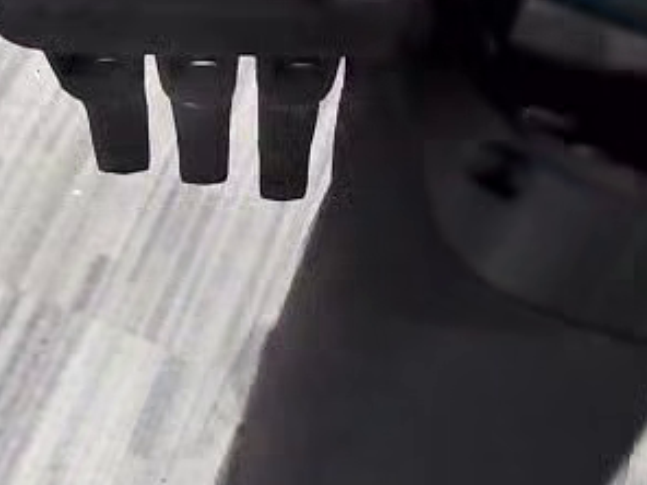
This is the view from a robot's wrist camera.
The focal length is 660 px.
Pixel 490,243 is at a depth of seven centimetres.
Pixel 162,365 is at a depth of sixty centimetres.
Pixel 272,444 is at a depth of eleven centimetres.
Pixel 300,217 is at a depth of sixty-six centimetres.
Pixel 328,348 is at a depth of nine centimetres.
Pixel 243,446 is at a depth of eleven centimetres.
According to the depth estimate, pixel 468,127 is six centimetres from the camera.
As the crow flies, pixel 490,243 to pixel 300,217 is fifty-nine centimetres.
